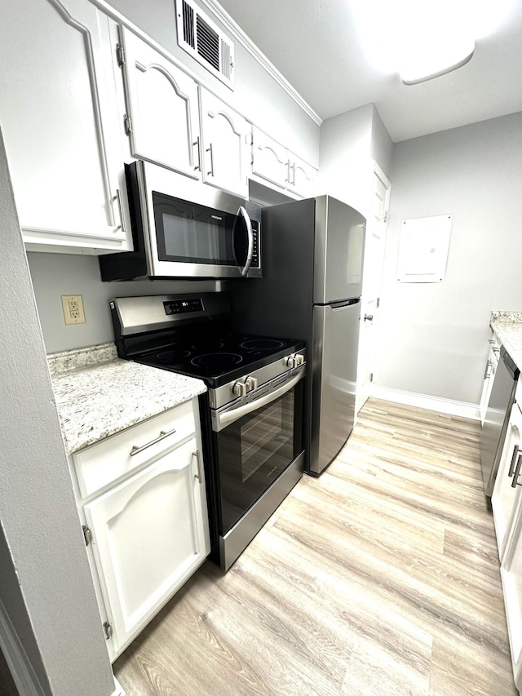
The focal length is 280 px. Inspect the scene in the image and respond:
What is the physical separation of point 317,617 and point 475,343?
2.46m

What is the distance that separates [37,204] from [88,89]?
1.45 feet

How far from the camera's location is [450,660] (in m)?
0.96

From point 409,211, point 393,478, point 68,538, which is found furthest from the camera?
point 409,211

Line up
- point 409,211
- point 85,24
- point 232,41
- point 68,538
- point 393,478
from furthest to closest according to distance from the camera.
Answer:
point 409,211
point 393,478
point 232,41
point 85,24
point 68,538

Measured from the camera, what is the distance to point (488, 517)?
5.02 feet

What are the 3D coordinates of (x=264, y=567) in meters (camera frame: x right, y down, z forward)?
(0.02, 1.00, 1.27)

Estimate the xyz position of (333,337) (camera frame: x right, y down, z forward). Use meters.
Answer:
(0.45, -0.06, 1.71)

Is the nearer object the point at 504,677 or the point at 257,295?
the point at 504,677

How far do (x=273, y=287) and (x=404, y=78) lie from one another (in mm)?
1427

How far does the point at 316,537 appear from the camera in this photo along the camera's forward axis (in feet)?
4.67

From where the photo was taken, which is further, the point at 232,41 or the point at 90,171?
the point at 232,41

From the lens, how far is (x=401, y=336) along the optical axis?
2.82m

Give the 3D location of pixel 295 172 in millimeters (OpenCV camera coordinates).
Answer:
(246, -1246, 1987)

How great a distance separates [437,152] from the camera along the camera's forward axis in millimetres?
2412

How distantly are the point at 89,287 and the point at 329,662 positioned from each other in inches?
68.0

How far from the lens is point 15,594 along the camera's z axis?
62 cm

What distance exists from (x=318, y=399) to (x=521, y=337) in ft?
4.27

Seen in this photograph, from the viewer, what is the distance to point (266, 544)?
1.38 meters

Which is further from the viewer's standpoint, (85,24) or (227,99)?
(227,99)

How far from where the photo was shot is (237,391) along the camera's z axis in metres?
1.08

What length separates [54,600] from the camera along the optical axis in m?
0.65

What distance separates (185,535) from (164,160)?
150cm
